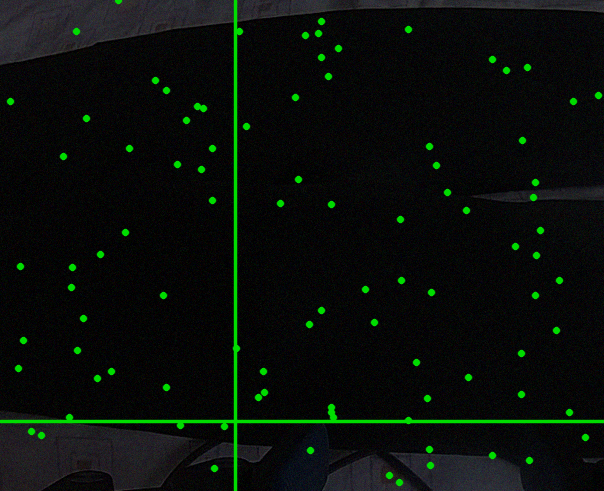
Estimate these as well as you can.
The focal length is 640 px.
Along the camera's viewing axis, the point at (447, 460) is 29.1 cm out.
